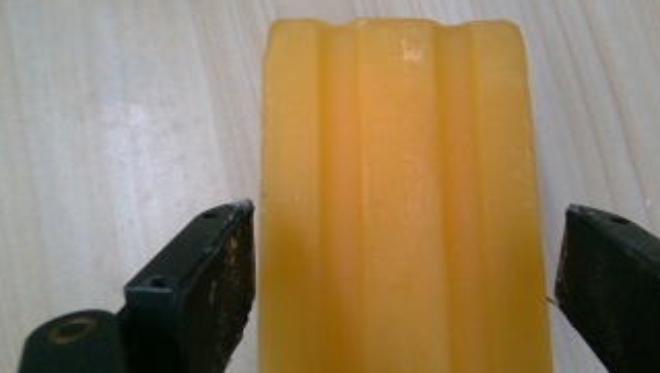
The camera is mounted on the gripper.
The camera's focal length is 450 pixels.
* **ridged yellow plastic toy block position in the image:** (405,227)
